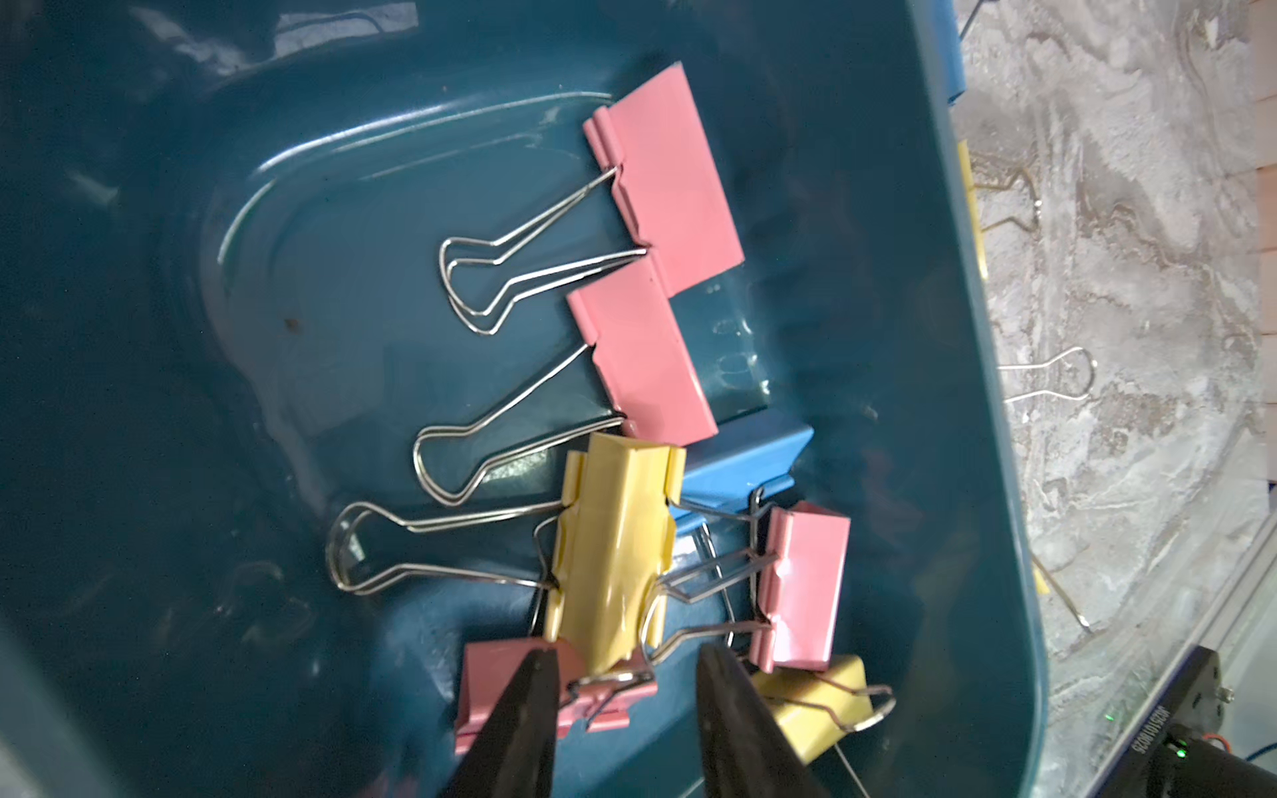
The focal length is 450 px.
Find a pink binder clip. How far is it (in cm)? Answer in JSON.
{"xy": [489, 660], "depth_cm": 11.6}
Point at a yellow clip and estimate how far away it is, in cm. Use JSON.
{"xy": [614, 546], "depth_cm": 10.8}
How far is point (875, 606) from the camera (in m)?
0.155
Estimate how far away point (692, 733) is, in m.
0.154
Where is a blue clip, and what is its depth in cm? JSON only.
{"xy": [747, 458], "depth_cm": 13.6}
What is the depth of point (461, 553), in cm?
11.7
